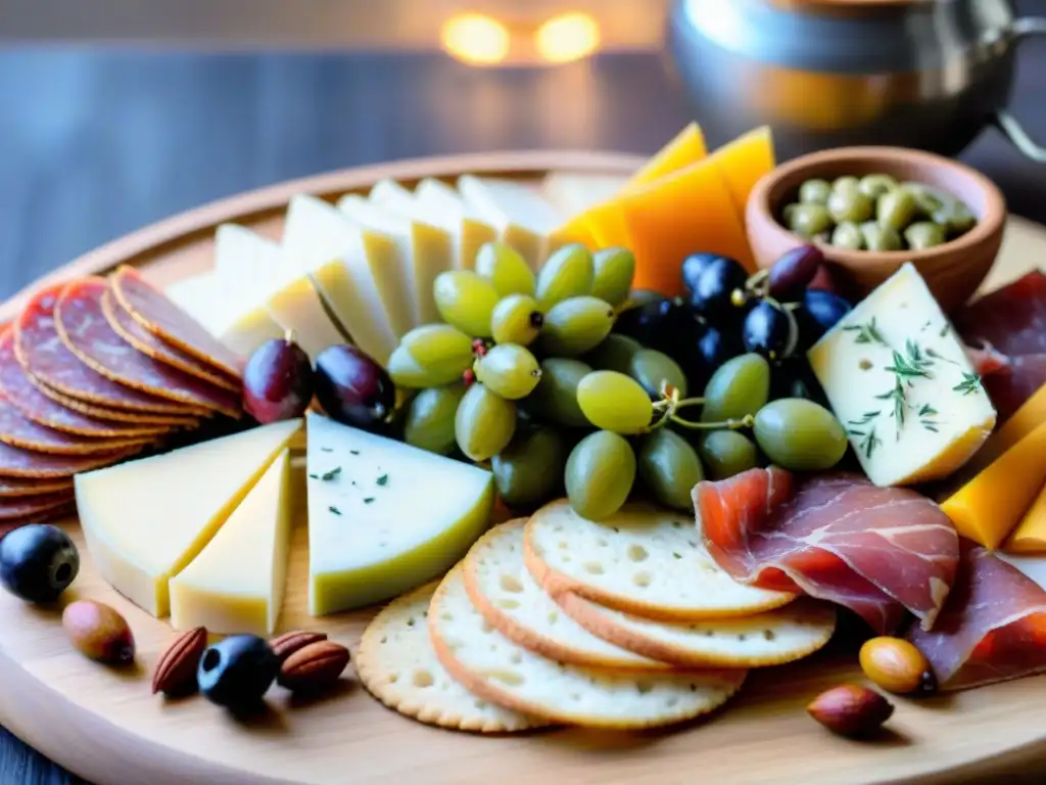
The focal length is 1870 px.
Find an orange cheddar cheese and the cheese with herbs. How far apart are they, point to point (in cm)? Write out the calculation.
Orange cheddar cheese: pixel (682, 225), depth ≈ 52.0 cm
Cheese with herbs: pixel (904, 384), depth ≈ 45.8 cm
Difference across the image ≈ 6.6 cm
Depth difference = 52.0 - 45.8 = 6.2 cm
Distance = √(difference across the image² + depth difference²) = √(6.6² + 6.2²) = 9.1 cm
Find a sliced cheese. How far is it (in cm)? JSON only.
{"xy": [170, 508], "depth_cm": 45.2}
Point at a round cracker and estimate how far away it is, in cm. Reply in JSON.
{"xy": [564, 681], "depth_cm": 40.8}
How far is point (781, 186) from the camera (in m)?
0.52
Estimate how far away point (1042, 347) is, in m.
0.49
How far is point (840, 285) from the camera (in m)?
0.49
